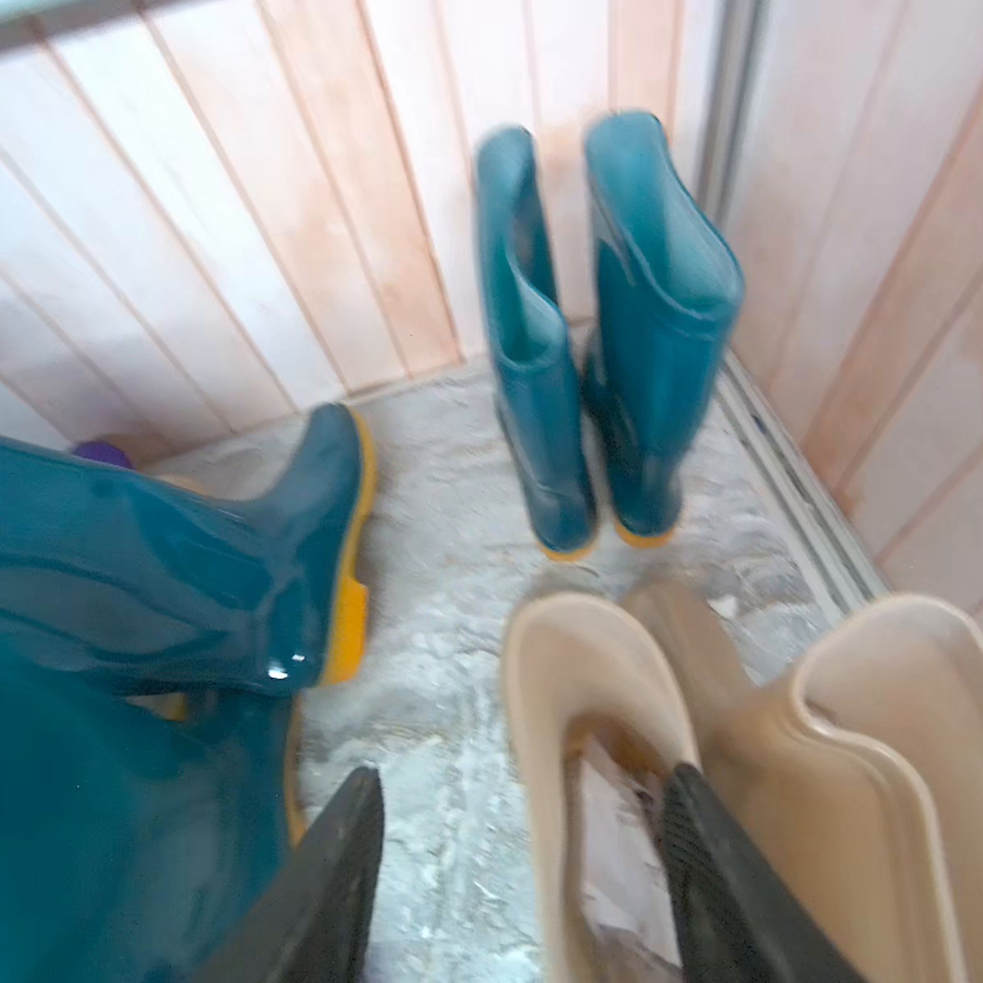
- If someone named the wrong side of the beige rain boot @ 904,677 for the dark teal boot @ 669,278 from the camera's view, which side would the error say: left or right?
- right
- In a left-to-right scan of the image, is the beige rain boot @ 904,677 met after or before the midpoint?
- after
